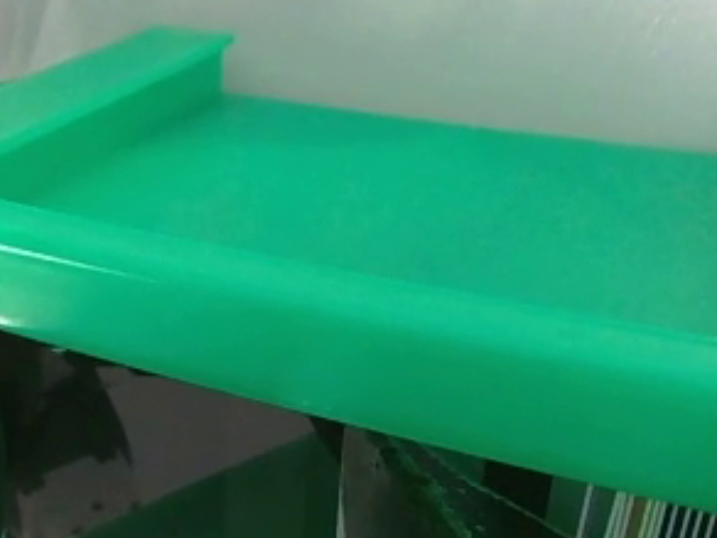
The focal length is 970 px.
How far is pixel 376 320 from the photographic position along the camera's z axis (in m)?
0.073

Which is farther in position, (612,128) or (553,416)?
(612,128)

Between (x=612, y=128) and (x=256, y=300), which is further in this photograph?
(x=612, y=128)

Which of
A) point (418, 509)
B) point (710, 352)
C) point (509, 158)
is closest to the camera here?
point (710, 352)

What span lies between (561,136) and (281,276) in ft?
0.251

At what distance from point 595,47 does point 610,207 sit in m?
0.032

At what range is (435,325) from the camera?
72 mm

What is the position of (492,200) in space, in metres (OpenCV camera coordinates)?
(0.015, -0.008, 0.114)

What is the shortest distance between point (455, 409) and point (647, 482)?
0.046 feet

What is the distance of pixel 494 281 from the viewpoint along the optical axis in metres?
0.092

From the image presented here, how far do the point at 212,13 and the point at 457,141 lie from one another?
47mm

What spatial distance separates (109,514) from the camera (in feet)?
0.450

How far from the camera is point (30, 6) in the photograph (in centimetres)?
16.6

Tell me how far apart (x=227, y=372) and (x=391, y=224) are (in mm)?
31

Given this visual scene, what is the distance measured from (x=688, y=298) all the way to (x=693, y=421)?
0.087 feet

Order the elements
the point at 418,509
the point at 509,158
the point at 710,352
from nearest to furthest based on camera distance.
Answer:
1. the point at 710,352
2. the point at 418,509
3. the point at 509,158

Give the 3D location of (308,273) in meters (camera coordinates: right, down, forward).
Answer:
(-0.004, 0.000, 0.076)

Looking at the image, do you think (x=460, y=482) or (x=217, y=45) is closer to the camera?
(x=460, y=482)

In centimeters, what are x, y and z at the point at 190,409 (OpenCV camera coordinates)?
(-2.3, 1.9, 13.2)

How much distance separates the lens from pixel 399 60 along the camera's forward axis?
0.146 metres

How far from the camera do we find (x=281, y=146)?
0.421 ft

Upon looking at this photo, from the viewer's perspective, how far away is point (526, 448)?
7.4cm

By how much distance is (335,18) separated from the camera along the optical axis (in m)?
0.147
